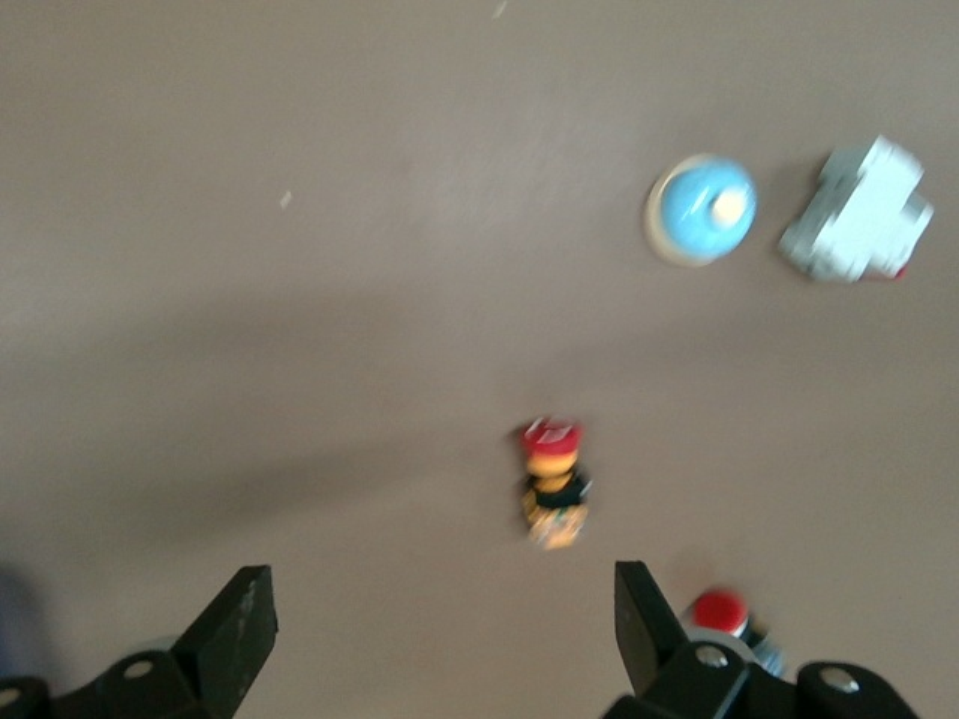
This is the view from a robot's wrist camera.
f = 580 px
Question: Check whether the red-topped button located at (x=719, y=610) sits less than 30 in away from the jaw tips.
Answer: yes

